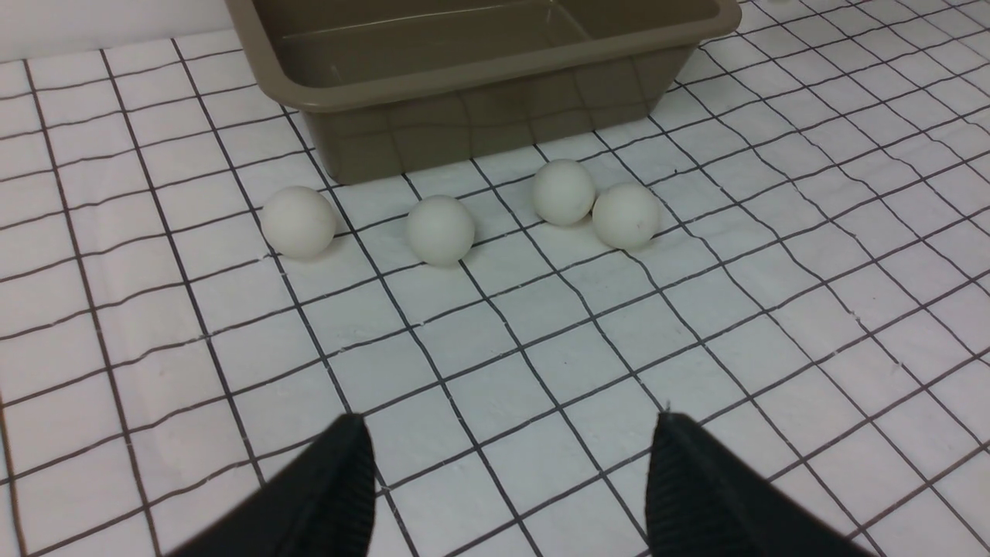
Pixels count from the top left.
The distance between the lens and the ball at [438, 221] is 40 cm.
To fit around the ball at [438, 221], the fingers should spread 4 cm.
